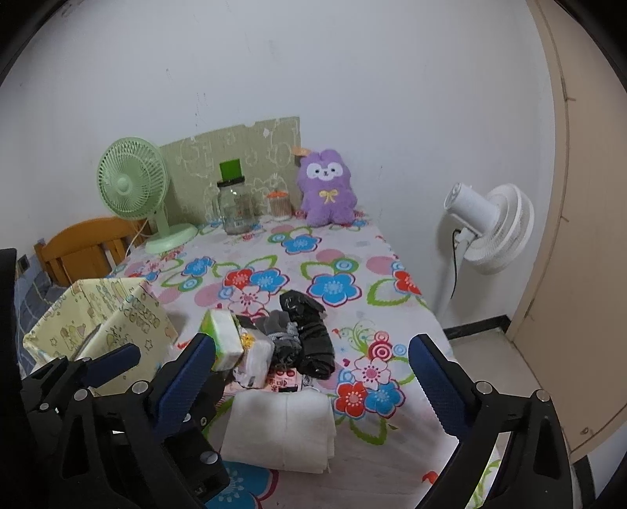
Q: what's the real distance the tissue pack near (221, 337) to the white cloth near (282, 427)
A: Approximately 91 mm.
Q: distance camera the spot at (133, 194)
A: Estimated at 432 mm.
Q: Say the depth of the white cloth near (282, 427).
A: Around 160 mm.
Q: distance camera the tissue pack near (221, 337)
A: 190 mm.
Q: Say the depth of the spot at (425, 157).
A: It's about 627 mm away.
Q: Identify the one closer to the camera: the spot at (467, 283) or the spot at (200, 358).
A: The spot at (200, 358) sits closer.
